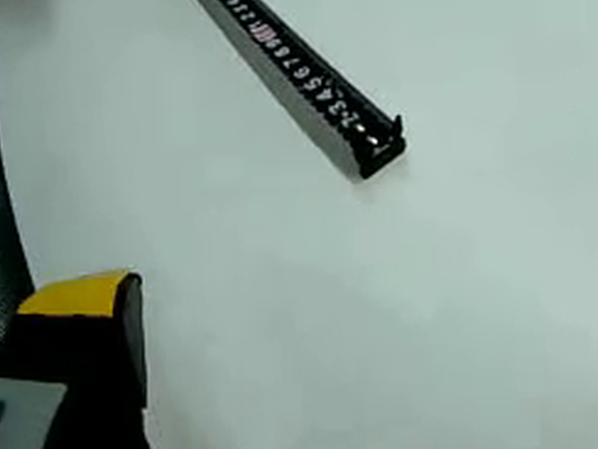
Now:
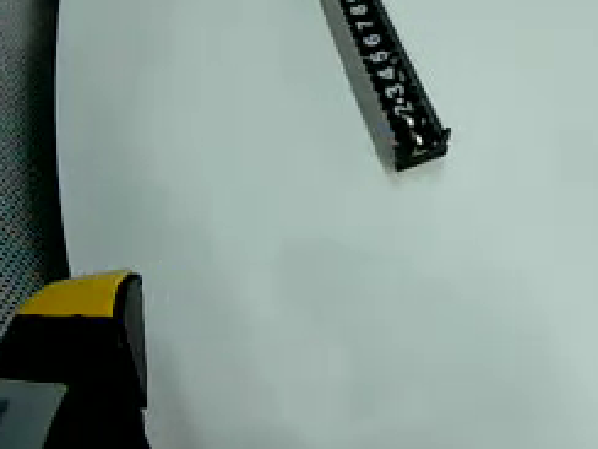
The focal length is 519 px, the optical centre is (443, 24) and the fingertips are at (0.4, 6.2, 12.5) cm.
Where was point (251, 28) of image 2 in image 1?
[183, 95]
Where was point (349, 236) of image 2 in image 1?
[331, 252]
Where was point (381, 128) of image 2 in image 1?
[334, 142]
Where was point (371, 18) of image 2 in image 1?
[296, 55]
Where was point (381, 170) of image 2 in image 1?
[344, 181]
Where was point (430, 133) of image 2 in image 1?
[382, 131]
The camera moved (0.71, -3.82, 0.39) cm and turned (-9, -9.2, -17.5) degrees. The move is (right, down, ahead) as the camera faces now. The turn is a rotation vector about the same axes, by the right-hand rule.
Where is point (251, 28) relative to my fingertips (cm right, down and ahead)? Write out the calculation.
In image 1: (183, 95)
Lens distortion: large, but it has little effect on this depth
With the camera's turn undone = (183, 95) rotated by (9, 9.2, 17.5) degrees = (282, -52)
Parallax in y = -52 - 28 = -80 px
Pixels from centre = -52 - 24 = -76 px
Depth = (focal length * move down - pixels from centre * move ahead) / parallax = (519 * (-3.82) - (-76) * 0.39) / (-80) = (-1982.58 - (-29.64)) / (-80) = -1952.94 / (-80) = 24.4 cm
Right of the camera ~ -9.5 cm
Down from the camera ~ 0.2 cm
Offset = (right, down, depth) - fingertips = (-9.5, 0.2, 24.4) - (0.4, 6.2, 12.5) = (-9.9, -6.0, 11.9) cm
If I closed now, would that point be between the fingertips? no
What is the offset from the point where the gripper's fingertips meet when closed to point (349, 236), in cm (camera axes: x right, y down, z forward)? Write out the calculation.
In image 1: (331, 252)
Lens distortion: large, but it has little effect on this depth
With the camera's turn undone = (331, 252) rotated by (9, 9.2, 17.5) degrees = (372, 128)
Parallax in y = 128 - 236 = -108 px
Pixels from centre = 128 - 24 = 104 px
Depth = (focal length * move down - pixels from centre * move ahead) / parallax = (519 * (-3.82) - 104 * 0.39) / (-108) = (-1982.58 - 40.56) / (-108) = -2023.14 / (-108) = 18.7 cm
Right of the camera ~ -3.7 cm
Down from the camera ~ 8.2 cm
Offset = (right, down, depth) - fingertips = (-3.7, 8.2, 18.7) - (0.4, 6.2, 12.5) = (-4.1, 2.0, 6.2) cm
If I closed now, would that point be between the fingertips? no
